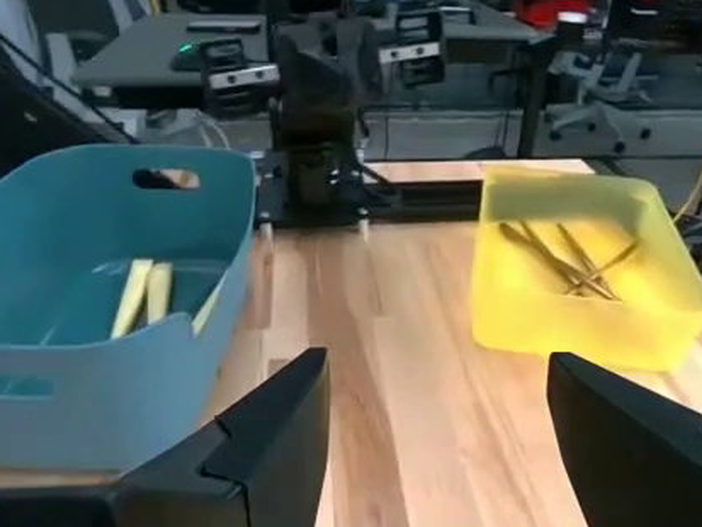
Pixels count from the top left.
**Question:** I'd like to know the distance between the surface at (x=318, y=63) and the surface at (x=420, y=259).
**Answer:** about 254 mm

**Question:** the camera and the surface at (x=381, y=400) less than 300 mm apart?
**Answer:** no

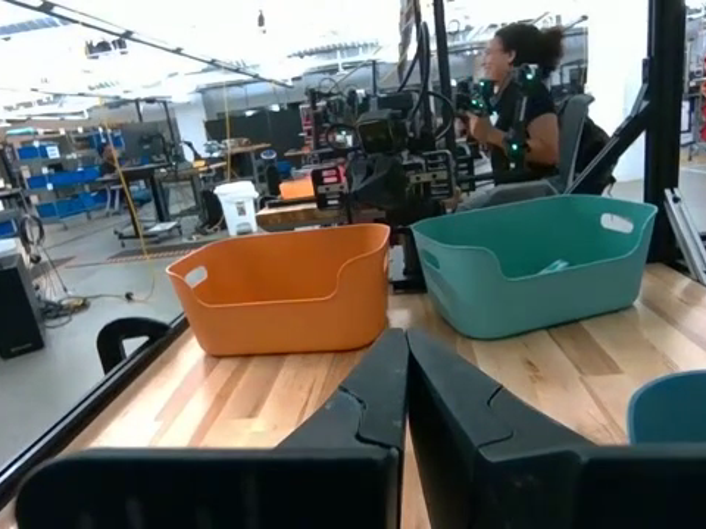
**Question:** I'd like to know the distance between the surface at (x=149, y=401) and the surface at (x=171, y=36).
**Answer:** about 5310 mm

**Question:** the camera and the surface at (x=202, y=346) less than 1300 mm apart?
**Answer:** yes

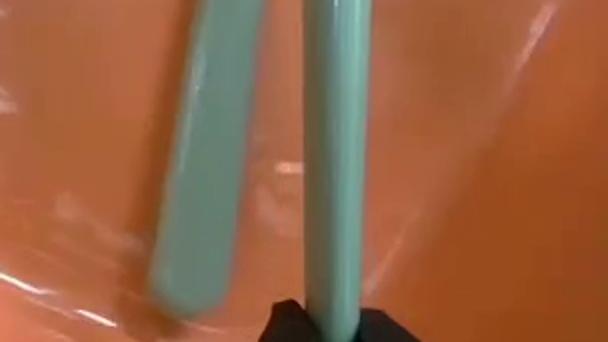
**Question:** I'd like to know the distance between the surface at (x=437, y=17) and the surface at (x=557, y=35).
**Answer:** about 32 mm

**Question:** the camera and the surface at (x=437, y=17) less than 300 mm apart?
**Answer:** yes

